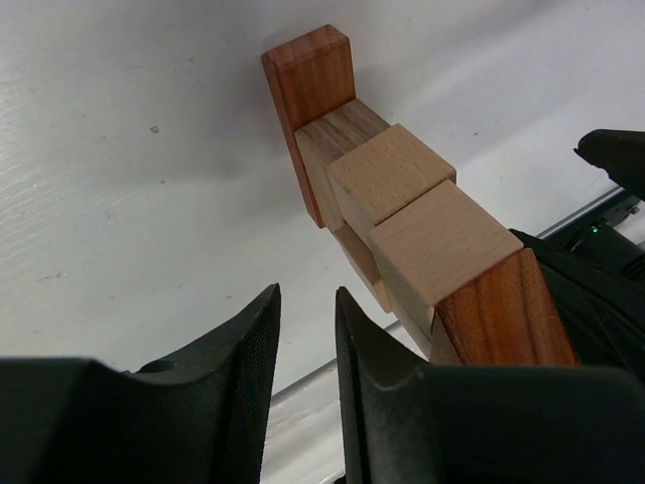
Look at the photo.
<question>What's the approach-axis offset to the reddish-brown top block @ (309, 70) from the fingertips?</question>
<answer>5.4 cm.</answer>
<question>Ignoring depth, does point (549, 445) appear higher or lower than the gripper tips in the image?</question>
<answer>Lower.</answer>
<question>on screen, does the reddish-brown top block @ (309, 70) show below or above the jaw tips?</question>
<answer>Above.</answer>
